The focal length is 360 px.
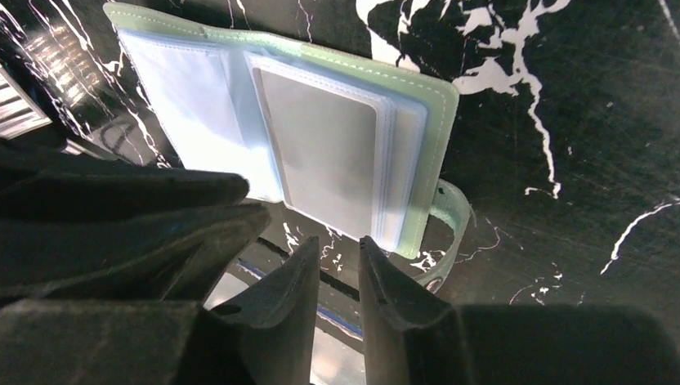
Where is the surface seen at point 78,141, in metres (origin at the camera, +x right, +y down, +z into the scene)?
(-0.290, -0.057, 0.391)

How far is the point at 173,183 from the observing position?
13.1 centimetres

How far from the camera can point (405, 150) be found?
0.13 m

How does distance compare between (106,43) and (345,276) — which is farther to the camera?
(345,276)

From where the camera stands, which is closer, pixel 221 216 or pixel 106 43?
pixel 221 216

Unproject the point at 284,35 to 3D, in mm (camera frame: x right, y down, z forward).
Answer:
(-21, -57, 130)

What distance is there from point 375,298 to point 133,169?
3.80 inches

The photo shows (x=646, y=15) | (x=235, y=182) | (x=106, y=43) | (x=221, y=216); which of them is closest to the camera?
(x=646, y=15)

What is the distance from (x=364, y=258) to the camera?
0.391ft

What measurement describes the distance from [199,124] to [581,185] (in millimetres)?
165

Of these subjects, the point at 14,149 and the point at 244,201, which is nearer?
the point at 14,149

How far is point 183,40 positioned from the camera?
147mm

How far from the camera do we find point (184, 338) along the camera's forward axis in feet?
0.12

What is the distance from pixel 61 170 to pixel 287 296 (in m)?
0.08

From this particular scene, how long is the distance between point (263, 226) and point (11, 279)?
0.09 meters

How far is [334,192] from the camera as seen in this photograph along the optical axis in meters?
0.17

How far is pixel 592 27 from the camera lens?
8.0cm

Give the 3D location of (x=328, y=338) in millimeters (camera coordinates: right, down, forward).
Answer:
(-14, 169, 405)

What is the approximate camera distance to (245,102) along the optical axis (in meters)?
0.16

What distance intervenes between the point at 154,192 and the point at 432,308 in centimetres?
10.2

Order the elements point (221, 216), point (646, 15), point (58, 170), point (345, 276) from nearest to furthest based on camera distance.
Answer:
point (646, 15) < point (58, 170) < point (221, 216) < point (345, 276)

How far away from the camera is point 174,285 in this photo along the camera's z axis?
12.5 cm

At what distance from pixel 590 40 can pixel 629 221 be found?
0.06 metres
